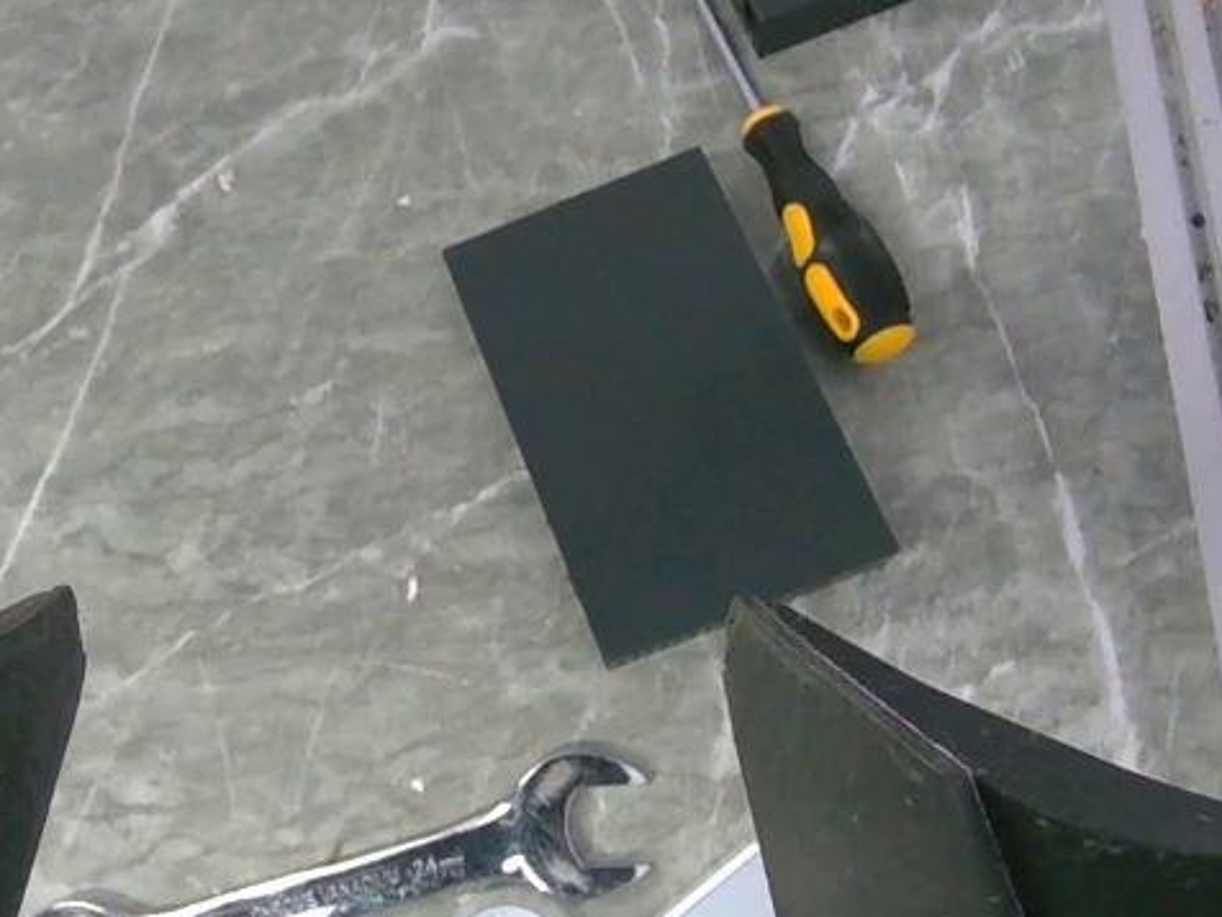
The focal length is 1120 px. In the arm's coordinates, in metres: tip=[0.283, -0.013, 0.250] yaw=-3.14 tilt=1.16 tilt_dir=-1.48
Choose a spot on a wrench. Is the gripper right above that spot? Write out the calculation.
Wrench: at (340, 895)
Going straight down, the gripper lands at: (571, 727)
Offset right in the picture: about -0.077 m
Offset up in the picture: about -0.055 m
Picture right, in the arm's axes = (cos(yaw), sin(yaw)) = (cos(-3.14), sin(-3.14)) = (-1.000, -0.002)
Picture up, in the arm's axes = (-sin(yaw), cos(yaw)) = (0.002, -1.000)
Move = offset right * picture right + offset up * picture up = -0.077 * (-1.000, -0.002) + (-0.055) * (0.002, -1.000) = (0.077, 0.055) m
New position = tip + move = (0.283, -0.013) + (0.077, 0.055) = (0.360, 0.042) m
Distance to move = sqrt(0.077^2 + 0.055^2) = 0.095 m
Lined up (within 0.02 m)? 0.095 >= 0.02, so no
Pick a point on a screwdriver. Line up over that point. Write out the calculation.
Screwdriver: at (802, 214)
Going straight down, the gripper lands at: (571, 727)
Offset right in the picture: about 0.087 m
Offset up in the picture: about 0.171 m
Picture right, in the arm's axes = (cos(yaw), sin(yaw)) = (cos(-3.14), sin(-3.14)) = (-1.000, -0.002)
Picture up, in the arm's axes = (-sin(yaw), cos(yaw)) = (0.002, -1.000)
Move = offset right * picture right + offset up * picture up = 0.087 * (-1.000, -0.002) + 0.171 * (0.002, -1.000) = (-0.087, -0.171) m
New position = tip + move = (0.283, -0.013) + (-0.087, -0.171) = (0.196, -0.184) m
Distance to move = sqrt((-0.087)^2 + (-0.171)^2) = 0.192 m
Lined up to begin with (within 0.02 m)? 0.192 >= 0.02, so no
